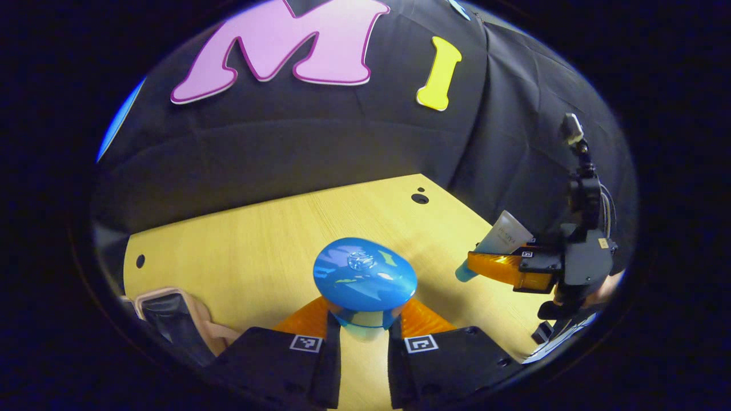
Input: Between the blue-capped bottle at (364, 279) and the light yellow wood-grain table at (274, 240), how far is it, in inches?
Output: approximately 13.5 in
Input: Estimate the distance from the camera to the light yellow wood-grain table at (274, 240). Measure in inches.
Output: approximately 13.7 in
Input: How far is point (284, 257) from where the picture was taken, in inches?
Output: approximately 12.6 in
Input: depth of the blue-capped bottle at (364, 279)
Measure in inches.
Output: approximately 2.8 in
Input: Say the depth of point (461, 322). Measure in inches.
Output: approximately 9.5 in
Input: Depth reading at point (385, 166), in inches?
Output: approximately 21.2 in
